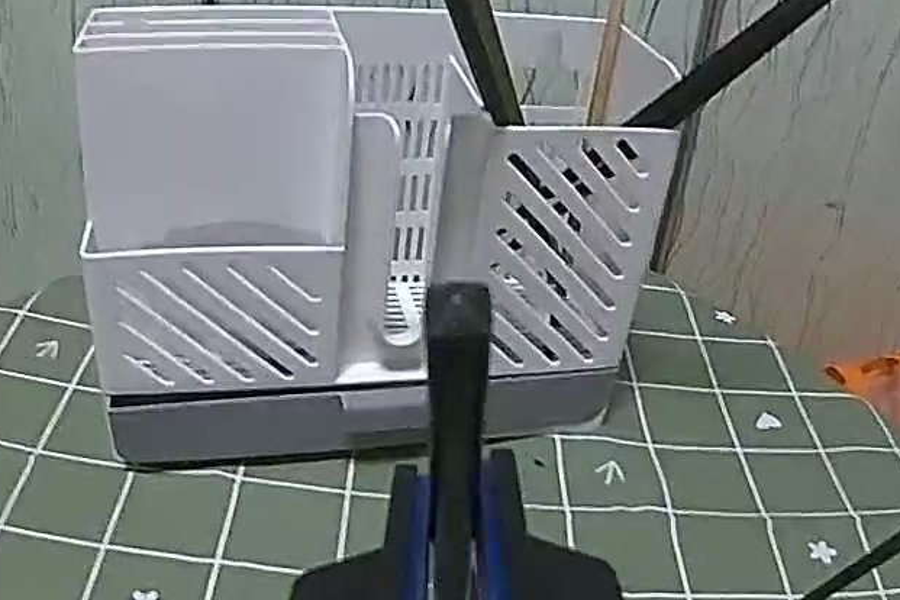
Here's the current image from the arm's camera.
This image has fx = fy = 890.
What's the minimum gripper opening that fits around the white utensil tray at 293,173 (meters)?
0.165

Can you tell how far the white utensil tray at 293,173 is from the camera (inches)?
13.4

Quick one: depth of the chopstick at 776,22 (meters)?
0.304

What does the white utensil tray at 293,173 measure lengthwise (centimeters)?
23.7

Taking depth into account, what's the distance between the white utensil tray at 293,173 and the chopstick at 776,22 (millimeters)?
192

